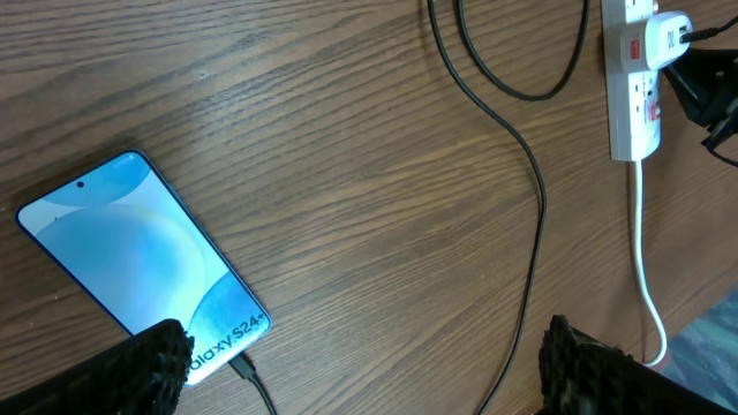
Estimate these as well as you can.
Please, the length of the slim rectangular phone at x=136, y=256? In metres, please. 0.157
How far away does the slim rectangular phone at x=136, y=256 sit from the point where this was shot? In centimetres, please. 23.5
